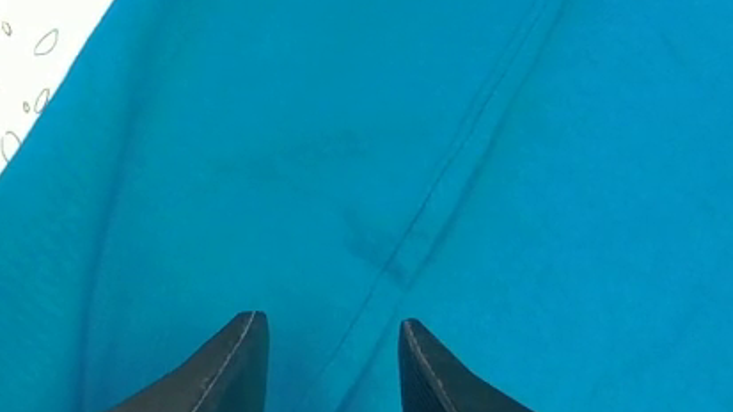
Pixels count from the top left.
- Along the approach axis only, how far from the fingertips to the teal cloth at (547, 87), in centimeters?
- It's 8.6 cm.
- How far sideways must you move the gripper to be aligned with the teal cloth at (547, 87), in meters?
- That's 0.064 m to the right.
